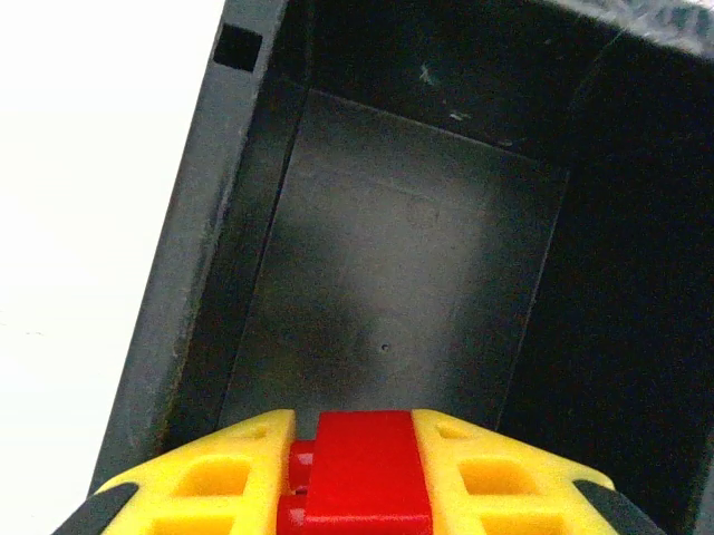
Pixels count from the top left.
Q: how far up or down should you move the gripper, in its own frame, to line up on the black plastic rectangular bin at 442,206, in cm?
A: up by 2.5 centimetres
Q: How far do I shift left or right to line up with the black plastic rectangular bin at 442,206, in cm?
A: right by 3.1 centimetres
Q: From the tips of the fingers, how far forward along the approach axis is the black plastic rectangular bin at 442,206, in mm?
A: ~79 millimetres
